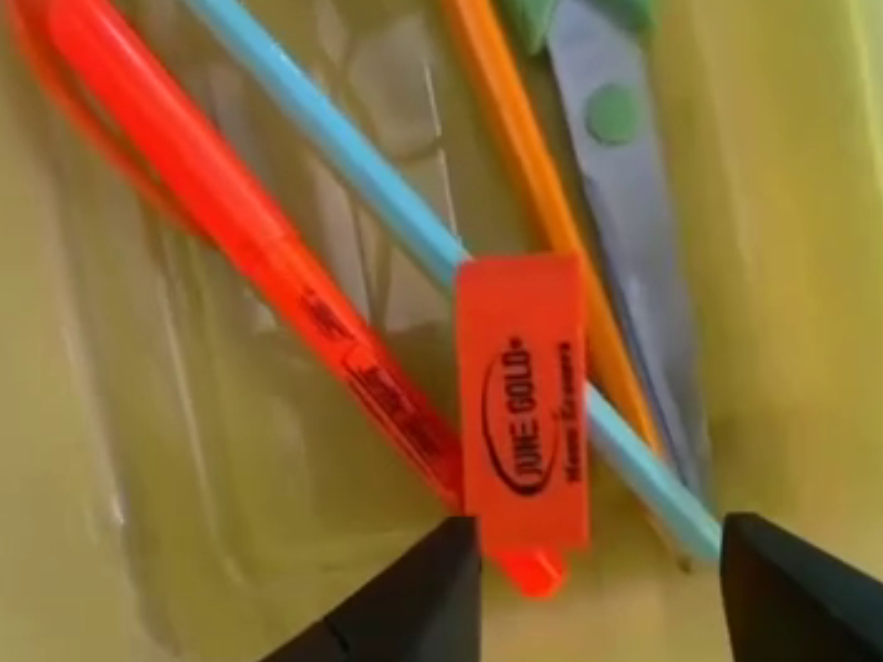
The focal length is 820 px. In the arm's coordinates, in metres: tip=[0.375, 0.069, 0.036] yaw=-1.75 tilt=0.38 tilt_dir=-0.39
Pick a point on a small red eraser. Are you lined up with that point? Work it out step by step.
Small red eraser: at (523, 427)
Going straight down, the gripper lands at: (576, 512)
Error right in the image: about -0.012 m
Error up in the image: about 0.015 m
Image right, in the arm's axes = (cos(yaw), sin(yaw)) = (cos(-1.75), sin(-1.75)) = (-0.178, -0.984)
Image up, in the arm's axes = (-sin(yaw), cos(yaw)) = (0.984, -0.178)
Move = error right * image right + error up * image up = -0.012 * (-0.178, -0.984) + 0.015 * (0.984, -0.178) = (0.017, 0.009) m
New position = tip + move = (0.375, 0.069) + (0.017, 0.009) = (0.392, 0.078) m
Length of the move = sqrt(0.017^2 + 0.009^2) = 0.019 m
Lined up (within 0.02 m)? 0.019 < 0.02, so yes
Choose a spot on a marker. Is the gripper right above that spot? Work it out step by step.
Marker: at (196, 181)
Going straight down, the gripper lands at: (576, 512)
Error right in the image: about -0.064 m
Error up in the image: about 0.054 m
Image right, in the arm's axes = (cos(yaw), sin(yaw)) = (cos(-1.75), sin(-1.75)) = (-0.178, -0.984)
Image up, in the arm's axes = (-sin(yaw), cos(yaw)) = (0.984, -0.178)
Move = error right * image right + error up * image up = -0.064 * (-0.178, -0.984) + 0.054 * (0.984, -0.178) = (0.065, 0.053) m
New position = tip + move = (0.375, 0.069) + (0.065, 0.053) = (0.440, 0.122) m
Length of the move = sqrt(0.065^2 + 0.053^2) = 0.084 m
Lined up (within 0.02 m)? 0.084 >= 0.02, so no
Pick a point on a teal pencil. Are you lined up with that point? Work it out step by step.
Teal pencil: at (322, 106)
Going straight down, the gripper lands at: (576, 512)
Error right in the image: about -0.045 m
Error up in the image: about 0.068 m
Image right, in the arm's axes = (cos(yaw), sin(yaw)) = (cos(-1.75), sin(-1.75)) = (-0.178, -0.984)
Image up, in the arm's axes = (-sin(yaw), cos(yaw)) = (0.984, -0.178)
Move = error right * image right + error up * image up = -0.045 * (-0.178, -0.984) + 0.068 * (0.984, -0.178) = (0.075, 0.032) m
New position = tip + move = (0.375, 0.069) + (0.075, 0.032) = (0.450, 0.101) m
Length of the move = sqrt(0.075^2 + 0.032^2) = 0.082 m
Lined up (within 0.02 m)? 0.082 >= 0.02, so no
